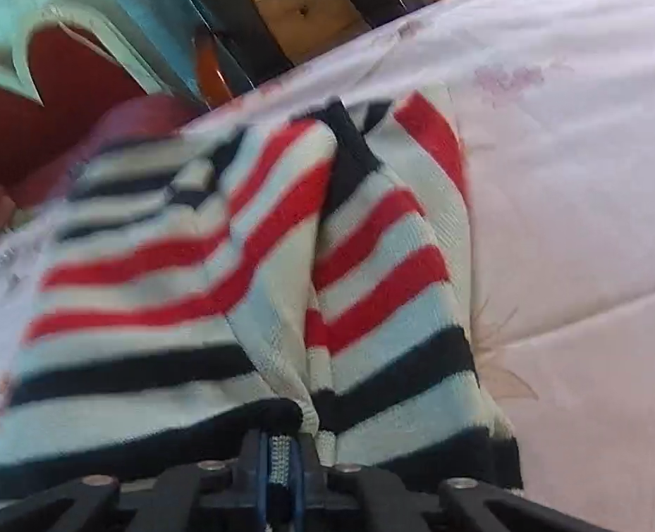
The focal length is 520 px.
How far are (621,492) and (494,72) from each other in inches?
9.09

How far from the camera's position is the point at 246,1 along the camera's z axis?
115.6cm

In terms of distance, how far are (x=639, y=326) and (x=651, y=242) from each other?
0.119ft

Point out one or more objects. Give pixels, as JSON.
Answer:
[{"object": "sweater", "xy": [187, 292]}]

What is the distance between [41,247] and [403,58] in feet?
1.209

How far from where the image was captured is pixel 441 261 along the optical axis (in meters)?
0.196

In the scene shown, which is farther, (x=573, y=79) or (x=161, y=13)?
(x=161, y=13)

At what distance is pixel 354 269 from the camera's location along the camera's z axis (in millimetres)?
213

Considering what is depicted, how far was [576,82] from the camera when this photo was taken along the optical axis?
24.0cm

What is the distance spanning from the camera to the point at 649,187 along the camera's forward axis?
18.4 centimetres

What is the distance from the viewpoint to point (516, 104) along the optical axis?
25.2 centimetres

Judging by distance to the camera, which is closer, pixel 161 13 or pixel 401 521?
pixel 401 521

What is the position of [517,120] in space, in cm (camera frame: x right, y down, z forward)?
(9.6, -7.4, 24.5)

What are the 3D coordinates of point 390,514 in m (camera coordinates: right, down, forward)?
(0.011, 0.039, 0.076)

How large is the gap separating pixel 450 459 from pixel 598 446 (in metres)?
0.050

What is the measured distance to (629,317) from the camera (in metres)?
0.159

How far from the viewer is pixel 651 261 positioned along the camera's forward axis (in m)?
0.166

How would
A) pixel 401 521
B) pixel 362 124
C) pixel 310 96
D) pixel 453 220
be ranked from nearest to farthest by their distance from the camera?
pixel 401 521
pixel 453 220
pixel 362 124
pixel 310 96
